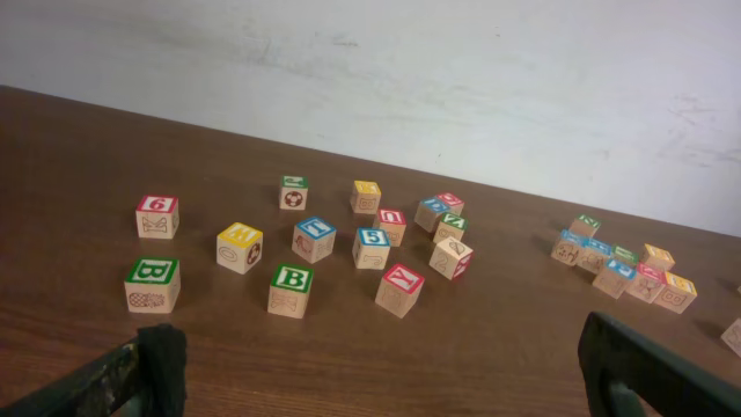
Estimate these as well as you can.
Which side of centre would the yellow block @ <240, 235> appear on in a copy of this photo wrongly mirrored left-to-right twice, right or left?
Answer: left
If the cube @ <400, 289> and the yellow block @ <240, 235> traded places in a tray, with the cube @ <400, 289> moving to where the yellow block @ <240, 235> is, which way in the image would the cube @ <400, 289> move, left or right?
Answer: left
